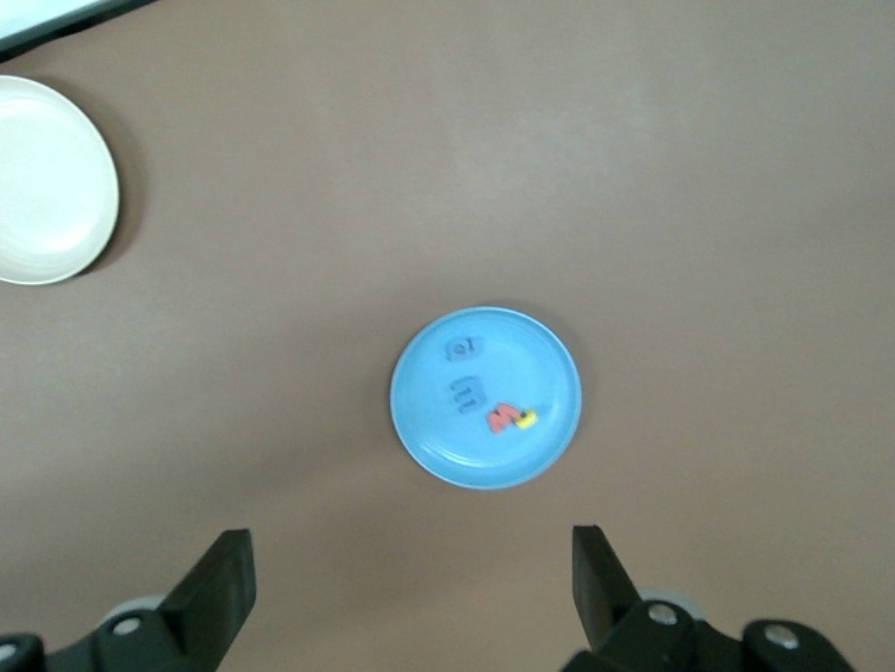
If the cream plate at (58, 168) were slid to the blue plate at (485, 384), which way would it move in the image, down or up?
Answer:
down
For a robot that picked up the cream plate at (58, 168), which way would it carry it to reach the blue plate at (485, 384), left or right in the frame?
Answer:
right
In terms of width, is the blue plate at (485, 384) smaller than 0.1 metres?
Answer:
No.
